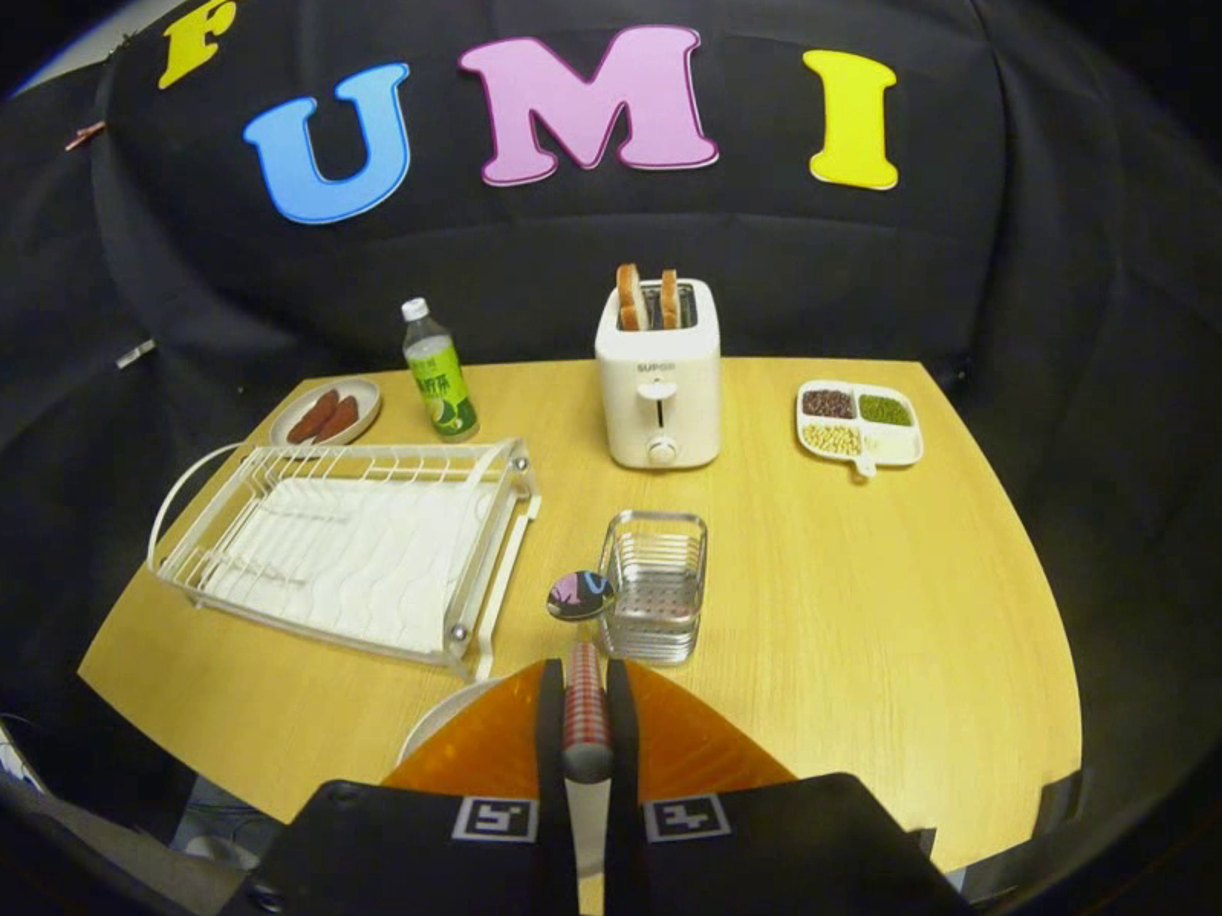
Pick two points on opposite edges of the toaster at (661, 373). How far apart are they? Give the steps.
Physical size ≈ 11.4 cm
Edges: (601, 376), (720, 371)
Size in pixels = sqrt((720 - 601)^2 + (376 - 371)^2) = 119 px
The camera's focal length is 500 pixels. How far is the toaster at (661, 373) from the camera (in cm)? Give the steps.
Depth = focal length * physical size / size in pixels = 500 * 11.4 / 119 = 47.9 cm
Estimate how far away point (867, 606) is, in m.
0.360
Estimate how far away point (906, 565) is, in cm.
38.2
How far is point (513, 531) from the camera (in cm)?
47.8
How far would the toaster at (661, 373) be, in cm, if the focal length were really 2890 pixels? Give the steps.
Depth = focal length * physical size / size in pixels = 2890 * 11.4 / 119 = 276.9 cm
